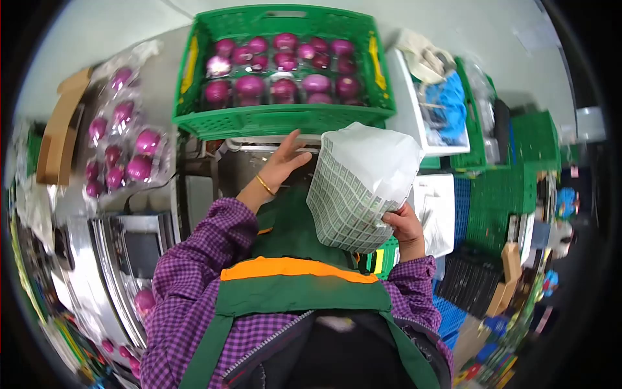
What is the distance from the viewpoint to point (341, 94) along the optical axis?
23.65 inches

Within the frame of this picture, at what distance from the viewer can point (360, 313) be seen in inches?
7.70

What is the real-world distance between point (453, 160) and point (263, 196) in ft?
3.201

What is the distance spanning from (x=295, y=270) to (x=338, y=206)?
0.185 metres

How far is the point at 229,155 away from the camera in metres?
1.276

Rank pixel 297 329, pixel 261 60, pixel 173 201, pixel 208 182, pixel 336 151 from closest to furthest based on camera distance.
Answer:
pixel 297 329 → pixel 336 151 → pixel 173 201 → pixel 261 60 → pixel 208 182

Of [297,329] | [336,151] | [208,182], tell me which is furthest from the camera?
[208,182]

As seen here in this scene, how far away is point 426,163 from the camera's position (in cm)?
85.0

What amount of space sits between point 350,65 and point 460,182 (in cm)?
142.9

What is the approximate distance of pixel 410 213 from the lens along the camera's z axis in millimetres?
350

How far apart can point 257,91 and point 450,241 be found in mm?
1137

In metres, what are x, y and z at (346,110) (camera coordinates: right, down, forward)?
(0.104, -0.221, 0.504)

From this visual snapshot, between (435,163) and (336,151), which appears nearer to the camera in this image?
(336,151)

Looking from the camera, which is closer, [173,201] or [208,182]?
[173,201]

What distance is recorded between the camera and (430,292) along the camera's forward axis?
1.082 ft

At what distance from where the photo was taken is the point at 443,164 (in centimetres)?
109.9

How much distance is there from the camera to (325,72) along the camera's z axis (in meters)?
0.609

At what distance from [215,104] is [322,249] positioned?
0.522 meters

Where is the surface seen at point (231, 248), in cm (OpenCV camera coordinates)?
(-14.5, 10.7, 34.6)

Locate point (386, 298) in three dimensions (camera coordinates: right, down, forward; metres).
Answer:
(0.099, 0.134, 0.212)

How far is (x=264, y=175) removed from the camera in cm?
38.1

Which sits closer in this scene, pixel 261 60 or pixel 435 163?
pixel 261 60

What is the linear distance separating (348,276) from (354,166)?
19.1 cm
